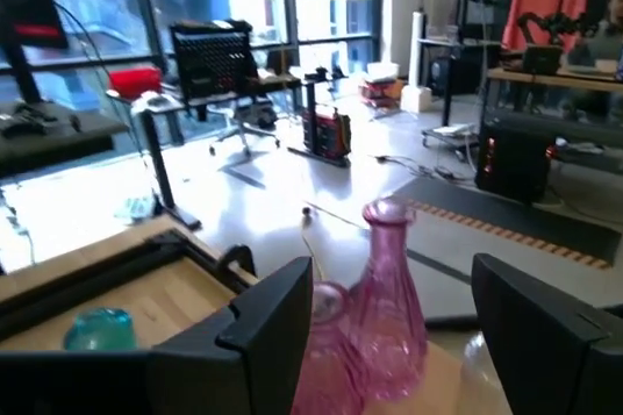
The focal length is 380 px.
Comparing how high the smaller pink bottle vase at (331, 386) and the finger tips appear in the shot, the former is lower.
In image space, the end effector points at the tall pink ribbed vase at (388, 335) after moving down.
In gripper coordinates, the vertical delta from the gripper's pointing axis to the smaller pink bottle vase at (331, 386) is 122 millimeters down.
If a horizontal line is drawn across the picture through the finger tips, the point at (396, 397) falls below it.
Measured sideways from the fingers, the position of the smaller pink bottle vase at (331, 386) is 27 millimeters left.
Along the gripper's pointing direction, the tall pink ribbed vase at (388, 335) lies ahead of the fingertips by 119 millimeters.
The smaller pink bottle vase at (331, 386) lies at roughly 221 millimeters from the camera.
